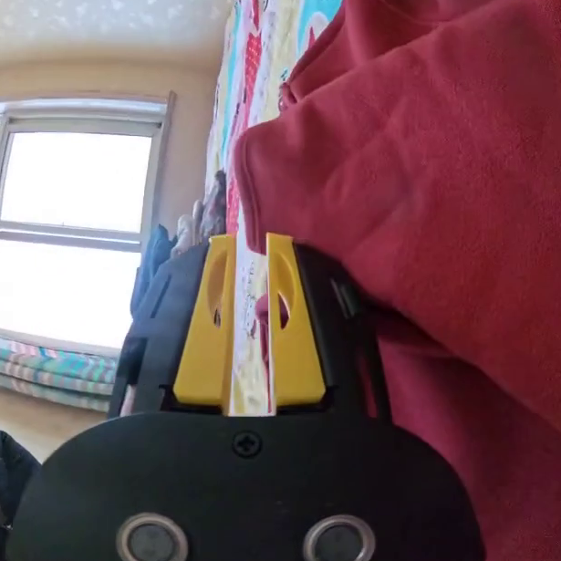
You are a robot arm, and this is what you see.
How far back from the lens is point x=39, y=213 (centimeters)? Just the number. 120.7
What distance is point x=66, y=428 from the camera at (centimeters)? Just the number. 112.6
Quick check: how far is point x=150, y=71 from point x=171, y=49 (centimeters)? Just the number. 23.5
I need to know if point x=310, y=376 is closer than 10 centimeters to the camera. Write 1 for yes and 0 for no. 1
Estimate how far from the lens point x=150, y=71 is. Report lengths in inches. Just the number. 42.8
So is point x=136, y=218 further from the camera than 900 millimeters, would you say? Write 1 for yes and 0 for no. 1
